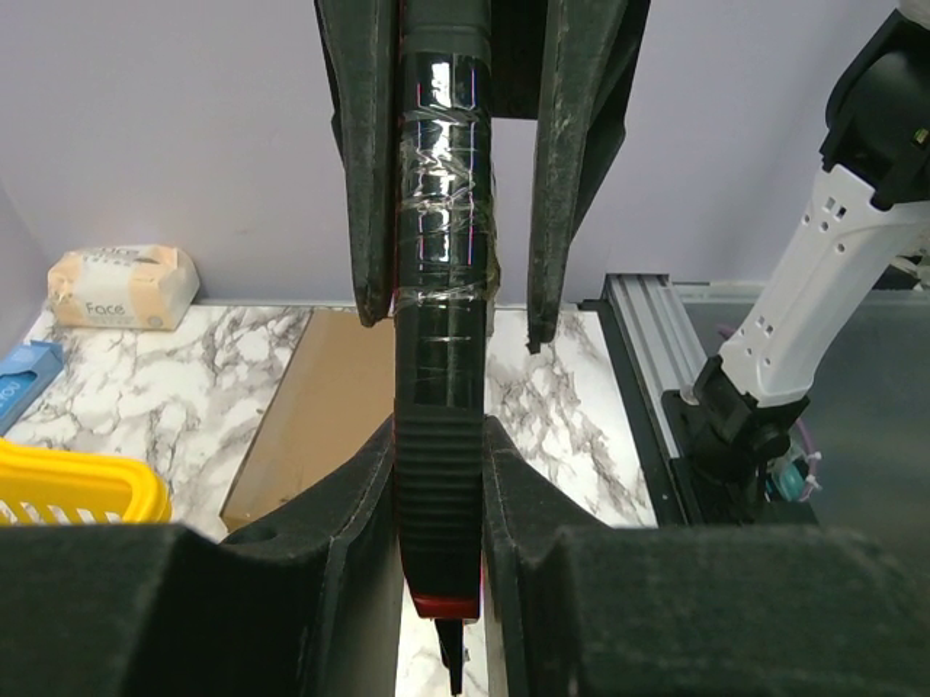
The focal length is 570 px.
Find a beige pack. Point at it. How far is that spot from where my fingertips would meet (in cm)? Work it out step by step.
Where the fingertips would meet: at (444, 427), depth ≈ 14.9 cm
Beige pack: at (140, 286), depth ≈ 65.0 cm
Forward = object depth − fingertip depth = 65.0 − 14.9 = 50.1 cm
Right of the fingertips ≈ -37.2 cm
Down from the fingertips ≈ -9.8 cm
Total distance = √(forward² + right² + down²) = √(50.1² + (-37.2)² + (-9.8)²) = 63.2 cm
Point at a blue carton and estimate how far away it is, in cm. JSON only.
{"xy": [34, 363], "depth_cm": 60.5}
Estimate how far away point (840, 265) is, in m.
0.387
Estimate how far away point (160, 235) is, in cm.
71.7
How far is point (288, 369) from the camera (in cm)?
57.5
